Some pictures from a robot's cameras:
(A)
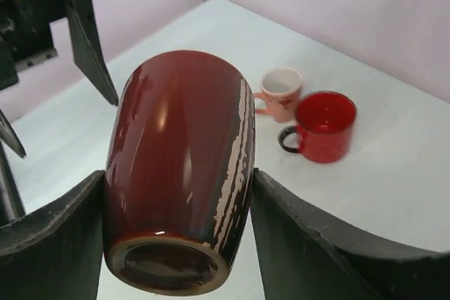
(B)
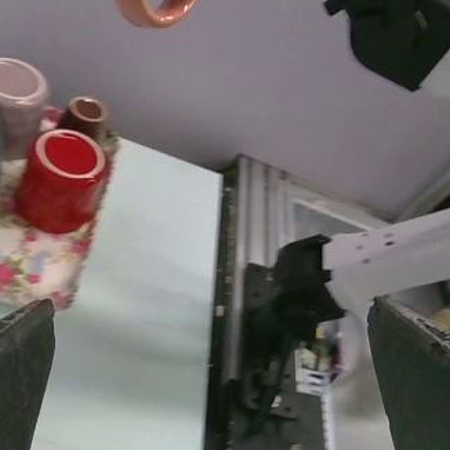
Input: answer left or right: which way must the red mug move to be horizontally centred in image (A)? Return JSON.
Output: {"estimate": "left"}
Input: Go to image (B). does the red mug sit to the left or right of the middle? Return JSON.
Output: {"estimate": "left"}
